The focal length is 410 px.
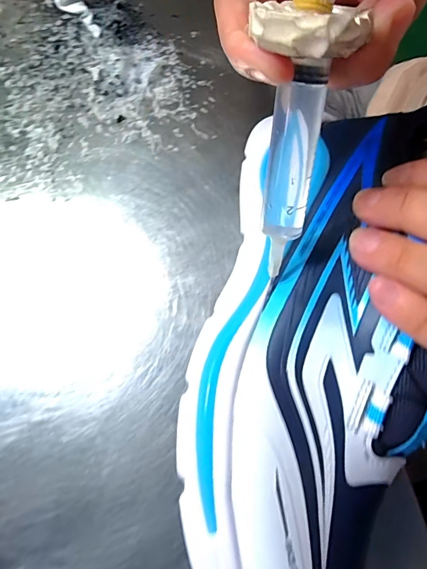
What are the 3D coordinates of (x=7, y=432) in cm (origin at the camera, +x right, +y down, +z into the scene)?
(-10.5, 7.1, 24.9)

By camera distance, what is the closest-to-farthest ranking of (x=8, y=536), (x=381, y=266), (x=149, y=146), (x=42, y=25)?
(x=381, y=266) < (x=8, y=536) < (x=149, y=146) < (x=42, y=25)

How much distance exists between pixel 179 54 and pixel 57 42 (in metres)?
0.10

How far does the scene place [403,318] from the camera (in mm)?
145

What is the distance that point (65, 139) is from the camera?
0.29 metres

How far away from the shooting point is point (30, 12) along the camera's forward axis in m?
0.32

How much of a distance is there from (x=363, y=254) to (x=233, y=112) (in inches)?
7.17

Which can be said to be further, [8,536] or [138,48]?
[138,48]

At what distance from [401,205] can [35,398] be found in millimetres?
216

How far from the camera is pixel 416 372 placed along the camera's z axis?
0.15m

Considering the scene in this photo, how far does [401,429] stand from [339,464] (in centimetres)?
2.6

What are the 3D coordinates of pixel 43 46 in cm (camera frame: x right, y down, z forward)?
(-13.6, -19.3, 30.9)

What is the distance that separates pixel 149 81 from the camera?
29.4 cm

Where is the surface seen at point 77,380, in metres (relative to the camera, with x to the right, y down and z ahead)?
(-0.073, 0.047, 0.252)

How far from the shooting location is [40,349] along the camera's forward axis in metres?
0.26

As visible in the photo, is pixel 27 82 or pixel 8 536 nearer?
pixel 8 536

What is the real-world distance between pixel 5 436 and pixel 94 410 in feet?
0.15

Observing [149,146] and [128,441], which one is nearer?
[128,441]

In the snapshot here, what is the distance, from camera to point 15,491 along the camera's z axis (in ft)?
0.79

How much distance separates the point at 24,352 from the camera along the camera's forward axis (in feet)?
0.85

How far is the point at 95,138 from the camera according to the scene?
0.943 feet

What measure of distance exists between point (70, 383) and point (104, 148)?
152 mm

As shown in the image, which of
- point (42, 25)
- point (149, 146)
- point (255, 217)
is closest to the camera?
point (255, 217)
